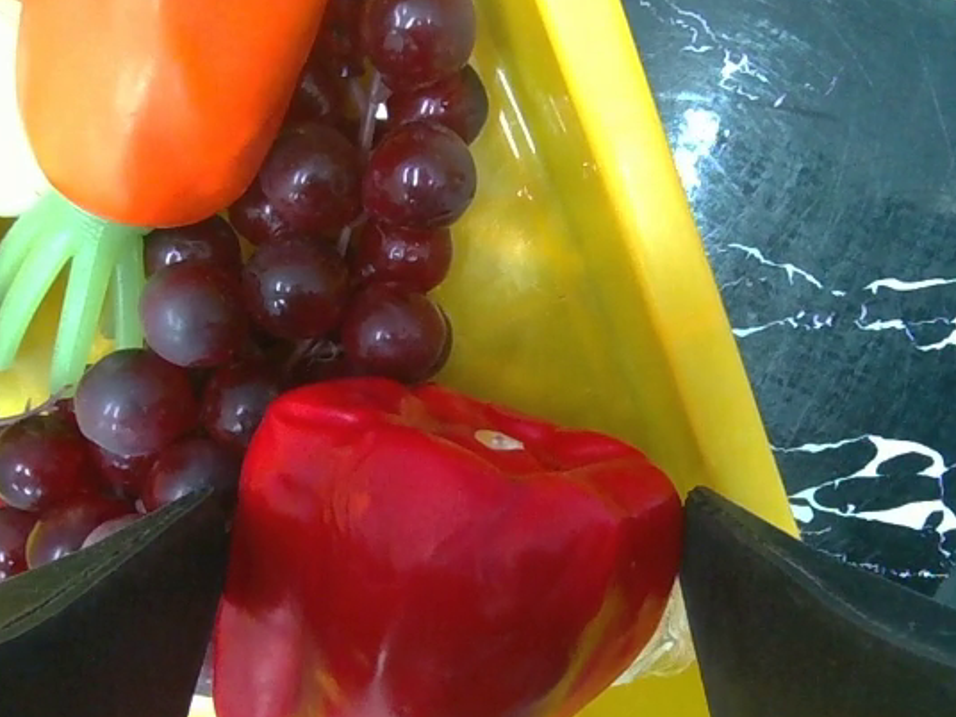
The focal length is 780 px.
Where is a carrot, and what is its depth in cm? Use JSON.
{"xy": [161, 50], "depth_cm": 11.3}
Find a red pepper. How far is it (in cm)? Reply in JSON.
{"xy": [455, 530], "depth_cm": 10.7}
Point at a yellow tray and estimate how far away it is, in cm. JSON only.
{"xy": [582, 300], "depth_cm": 18.7}
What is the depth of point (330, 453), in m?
0.120
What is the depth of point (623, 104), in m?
0.123
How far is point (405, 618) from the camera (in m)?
0.109
